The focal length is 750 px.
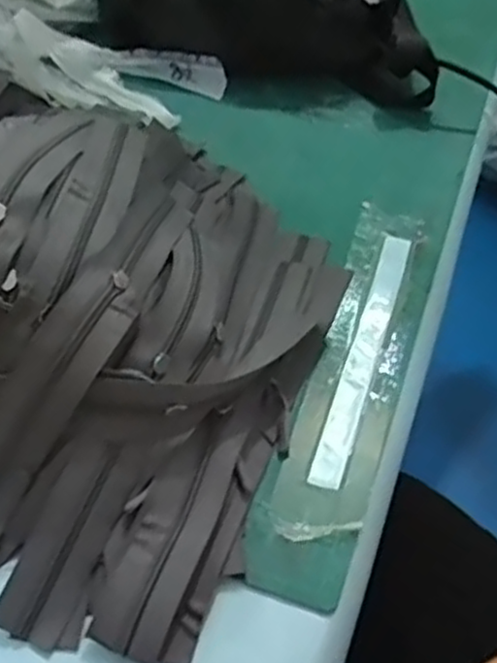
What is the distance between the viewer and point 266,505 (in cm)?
43.9

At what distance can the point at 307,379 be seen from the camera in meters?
0.493

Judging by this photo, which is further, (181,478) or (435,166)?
(435,166)

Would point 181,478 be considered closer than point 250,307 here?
Yes

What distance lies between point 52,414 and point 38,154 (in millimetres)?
169

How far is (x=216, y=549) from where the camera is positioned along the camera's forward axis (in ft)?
1.370

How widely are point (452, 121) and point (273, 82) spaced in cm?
16.1

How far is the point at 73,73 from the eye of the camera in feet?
2.234

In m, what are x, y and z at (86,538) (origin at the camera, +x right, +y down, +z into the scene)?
(-0.090, 0.115, 0.413)

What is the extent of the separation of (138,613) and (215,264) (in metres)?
0.226

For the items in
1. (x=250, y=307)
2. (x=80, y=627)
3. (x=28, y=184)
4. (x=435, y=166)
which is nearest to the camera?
(x=80, y=627)

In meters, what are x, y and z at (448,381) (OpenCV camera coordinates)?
(0.329, 0.082, 1.251)

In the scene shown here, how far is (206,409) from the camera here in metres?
0.453

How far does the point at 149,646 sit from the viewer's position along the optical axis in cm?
38.4

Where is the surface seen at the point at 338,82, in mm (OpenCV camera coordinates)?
(80, -221, 677)

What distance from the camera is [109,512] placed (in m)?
0.416

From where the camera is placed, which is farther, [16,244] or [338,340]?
[338,340]

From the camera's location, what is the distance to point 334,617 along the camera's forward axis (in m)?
0.400

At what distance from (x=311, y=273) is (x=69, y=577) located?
0.267 meters

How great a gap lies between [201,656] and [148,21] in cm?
54.8

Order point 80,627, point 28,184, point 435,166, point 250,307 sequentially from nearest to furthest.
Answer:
1. point 80,627
2. point 28,184
3. point 250,307
4. point 435,166

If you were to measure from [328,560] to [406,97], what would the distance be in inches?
16.95

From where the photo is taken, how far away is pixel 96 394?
0.415 metres
